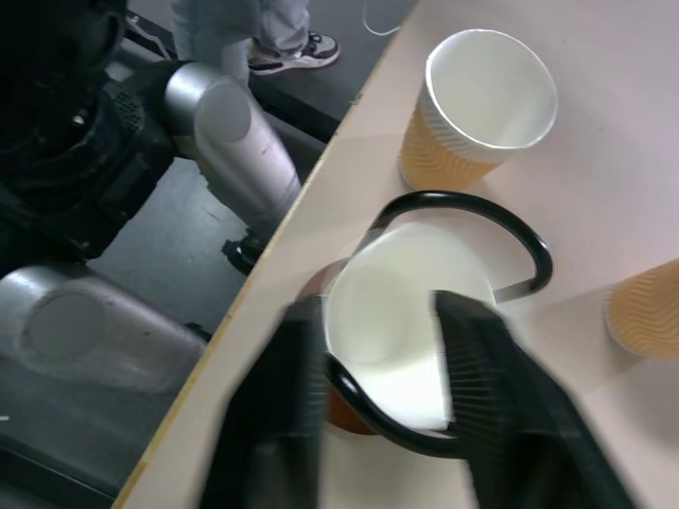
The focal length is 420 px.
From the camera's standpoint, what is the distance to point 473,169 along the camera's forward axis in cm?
23.8

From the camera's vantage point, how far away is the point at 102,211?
0.328 metres

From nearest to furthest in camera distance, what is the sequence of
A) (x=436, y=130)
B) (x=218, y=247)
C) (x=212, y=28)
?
(x=436, y=130), (x=212, y=28), (x=218, y=247)

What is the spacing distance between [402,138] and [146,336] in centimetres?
31.3

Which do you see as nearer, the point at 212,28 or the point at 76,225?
the point at 76,225

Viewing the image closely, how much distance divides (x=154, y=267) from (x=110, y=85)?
0.690 m

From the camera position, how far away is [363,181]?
287 millimetres

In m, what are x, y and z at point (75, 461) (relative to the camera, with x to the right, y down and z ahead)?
(-0.512, 0.412, 0.819)

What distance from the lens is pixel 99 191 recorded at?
1.051 ft

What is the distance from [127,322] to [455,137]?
33.9 cm

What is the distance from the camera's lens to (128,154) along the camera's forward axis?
0.331m

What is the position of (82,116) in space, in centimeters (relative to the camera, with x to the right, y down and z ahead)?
(-17.6, -9.7, 28.9)

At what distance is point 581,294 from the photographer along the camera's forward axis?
0.958ft

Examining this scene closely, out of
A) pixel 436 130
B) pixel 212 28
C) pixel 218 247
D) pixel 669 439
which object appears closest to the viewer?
pixel 436 130

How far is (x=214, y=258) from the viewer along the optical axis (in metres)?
0.996

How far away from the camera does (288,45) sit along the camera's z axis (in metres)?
1.045

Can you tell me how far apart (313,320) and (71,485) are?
0.974 metres

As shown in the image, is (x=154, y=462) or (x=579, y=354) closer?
(x=154, y=462)

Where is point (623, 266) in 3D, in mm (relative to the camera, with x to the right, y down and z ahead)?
(212, 9, 303)

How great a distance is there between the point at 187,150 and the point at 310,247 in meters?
0.213

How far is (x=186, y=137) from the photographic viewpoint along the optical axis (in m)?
0.396

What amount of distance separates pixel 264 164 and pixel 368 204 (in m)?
0.218

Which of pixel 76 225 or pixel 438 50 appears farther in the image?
pixel 76 225
